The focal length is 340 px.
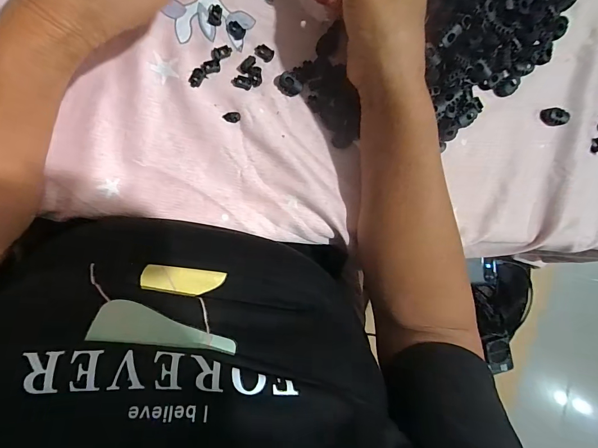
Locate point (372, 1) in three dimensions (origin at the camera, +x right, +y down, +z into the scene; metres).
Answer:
(0.049, -0.149, 0.229)

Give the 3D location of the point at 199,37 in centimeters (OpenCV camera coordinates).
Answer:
(-8.7, -16.3, 29.5)

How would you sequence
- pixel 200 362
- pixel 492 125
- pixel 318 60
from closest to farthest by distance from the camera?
pixel 200 362 → pixel 318 60 → pixel 492 125

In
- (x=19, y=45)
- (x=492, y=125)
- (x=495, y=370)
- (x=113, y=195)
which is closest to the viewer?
(x=19, y=45)

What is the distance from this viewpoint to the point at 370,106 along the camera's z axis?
270 millimetres

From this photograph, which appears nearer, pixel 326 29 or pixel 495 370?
pixel 326 29

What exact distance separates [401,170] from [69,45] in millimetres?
246

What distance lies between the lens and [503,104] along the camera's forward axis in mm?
353

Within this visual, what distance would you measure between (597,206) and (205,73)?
42.4 centimetres

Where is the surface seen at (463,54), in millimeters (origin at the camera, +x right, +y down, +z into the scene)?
(150, -155, 315)

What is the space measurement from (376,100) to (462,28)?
5.20 inches

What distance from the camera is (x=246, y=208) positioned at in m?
0.30

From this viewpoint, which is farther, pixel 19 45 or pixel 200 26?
pixel 200 26

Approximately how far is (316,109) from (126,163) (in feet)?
0.57

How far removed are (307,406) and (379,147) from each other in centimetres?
19.3

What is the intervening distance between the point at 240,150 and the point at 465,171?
0.23 meters

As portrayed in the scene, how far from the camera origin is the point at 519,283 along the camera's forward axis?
2.010 feet

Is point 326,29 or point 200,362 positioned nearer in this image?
point 200,362

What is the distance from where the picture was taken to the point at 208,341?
0.20 m

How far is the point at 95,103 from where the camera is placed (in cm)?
27.8

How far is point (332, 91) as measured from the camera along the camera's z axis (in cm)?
31.6

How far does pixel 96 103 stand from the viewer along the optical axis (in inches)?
10.97

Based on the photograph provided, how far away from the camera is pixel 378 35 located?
0.23 metres
